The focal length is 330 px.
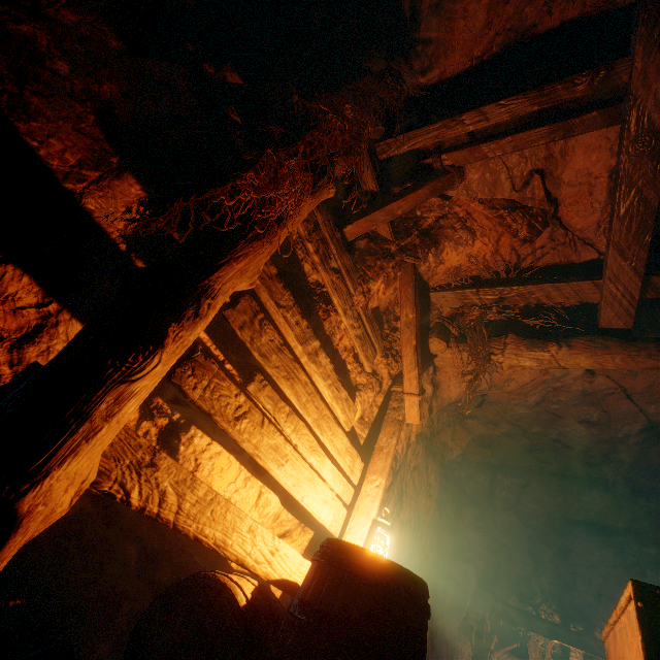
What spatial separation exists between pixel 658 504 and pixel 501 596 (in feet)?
16.9

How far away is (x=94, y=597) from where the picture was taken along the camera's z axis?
187 cm

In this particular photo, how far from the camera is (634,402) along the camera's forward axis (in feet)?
15.0

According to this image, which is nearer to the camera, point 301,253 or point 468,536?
point 301,253

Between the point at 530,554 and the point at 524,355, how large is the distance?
781cm

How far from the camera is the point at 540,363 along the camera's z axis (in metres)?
3.71

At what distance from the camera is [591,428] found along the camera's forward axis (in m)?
5.30

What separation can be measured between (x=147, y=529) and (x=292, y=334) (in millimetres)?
1560

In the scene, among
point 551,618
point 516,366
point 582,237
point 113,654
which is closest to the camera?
point 113,654

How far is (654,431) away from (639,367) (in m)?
2.65

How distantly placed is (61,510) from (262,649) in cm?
126

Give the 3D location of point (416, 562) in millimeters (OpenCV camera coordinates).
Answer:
(1435, 3876, 5500)

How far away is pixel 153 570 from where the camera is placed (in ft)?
6.89

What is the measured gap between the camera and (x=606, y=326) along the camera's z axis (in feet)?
11.5

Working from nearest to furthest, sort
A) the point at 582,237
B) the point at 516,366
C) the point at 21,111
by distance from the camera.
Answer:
the point at 21,111 < the point at 582,237 < the point at 516,366

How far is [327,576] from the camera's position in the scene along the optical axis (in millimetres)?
1628

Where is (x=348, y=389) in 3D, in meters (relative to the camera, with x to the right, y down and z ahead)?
(0.19, 0.62, 3.46)

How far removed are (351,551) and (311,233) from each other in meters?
2.19

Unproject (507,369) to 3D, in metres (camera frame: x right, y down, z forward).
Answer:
(2.11, 0.47, 3.92)

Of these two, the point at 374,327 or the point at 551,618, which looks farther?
the point at 551,618

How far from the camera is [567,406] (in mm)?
5195

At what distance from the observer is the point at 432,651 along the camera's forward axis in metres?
5.57
